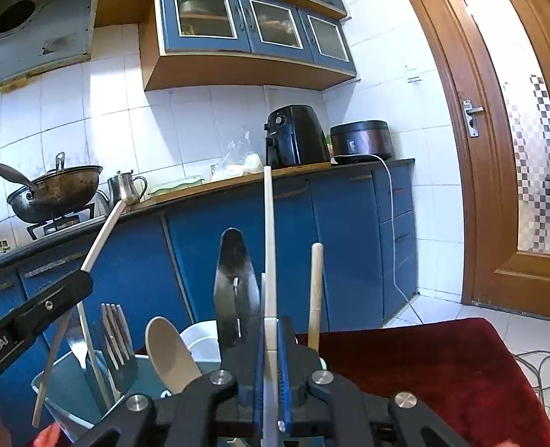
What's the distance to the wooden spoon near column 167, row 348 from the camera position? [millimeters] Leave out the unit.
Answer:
119
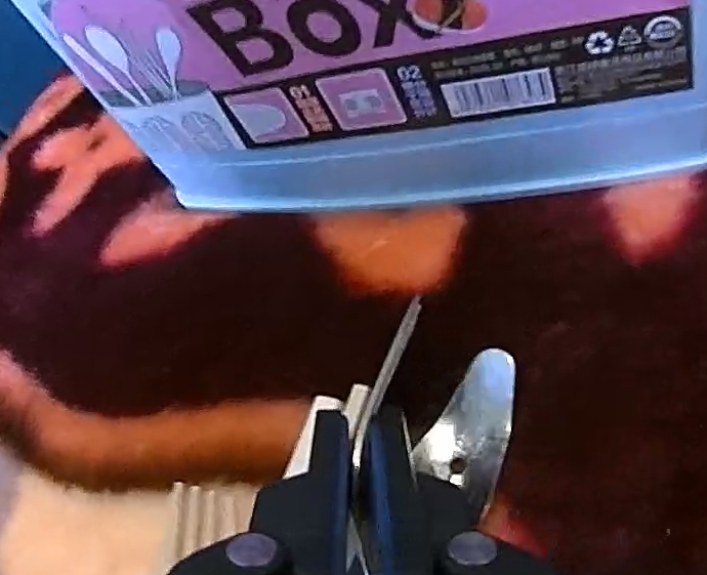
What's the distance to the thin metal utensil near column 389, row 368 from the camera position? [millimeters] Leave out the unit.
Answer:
145
